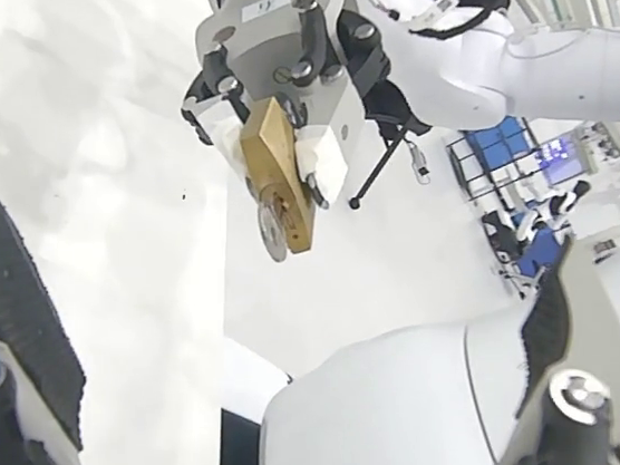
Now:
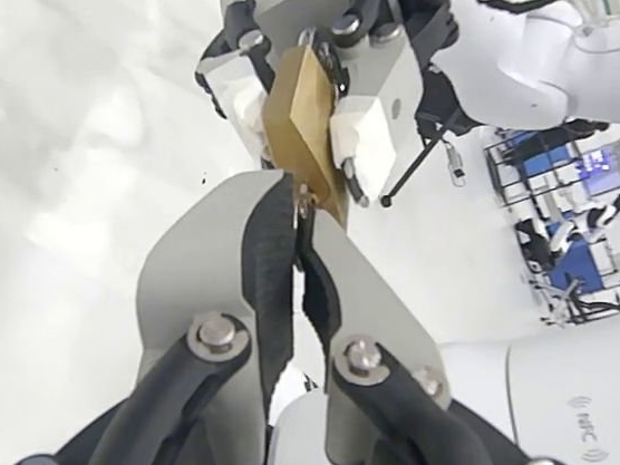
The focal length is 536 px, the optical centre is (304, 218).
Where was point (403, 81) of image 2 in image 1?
[348, 111]
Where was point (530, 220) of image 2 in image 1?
[495, 212]
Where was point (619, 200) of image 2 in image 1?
[579, 186]
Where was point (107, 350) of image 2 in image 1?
[114, 350]
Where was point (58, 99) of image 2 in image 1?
[52, 133]
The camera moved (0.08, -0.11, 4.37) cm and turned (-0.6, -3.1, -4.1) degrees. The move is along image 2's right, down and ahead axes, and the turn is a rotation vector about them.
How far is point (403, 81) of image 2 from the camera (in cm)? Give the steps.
Same point in image 1: (348, 111)
Lens distortion: small
Corrected for the turn = (348, 111) rotated by (0.6, 3.1, 4.1) degrees = (385, 109)
Parallax in y = 109 - 81 = 28 px
Pixels from centre = 109 - 218 = -109 px
Depth = (focal length * move down - pixels from centre * move ahead) / parallax = (536 * (-0.11) - (-109) * 4.37) / 28 = (-58.96 - (-476.33)) / 28 = 417.37 / 28 = 14.9 cm
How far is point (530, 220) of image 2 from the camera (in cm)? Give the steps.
Same point in image 1: (495, 212)
Lens distortion: small
Corrected for the turn = (495, 212) rotated by (0.6, 3.1, 4.1) degrees = (528, 221)
Parallax in x = 528 - 530 = -2 px, too small to triangulate
Estimated depth ≈ 550.2 cm
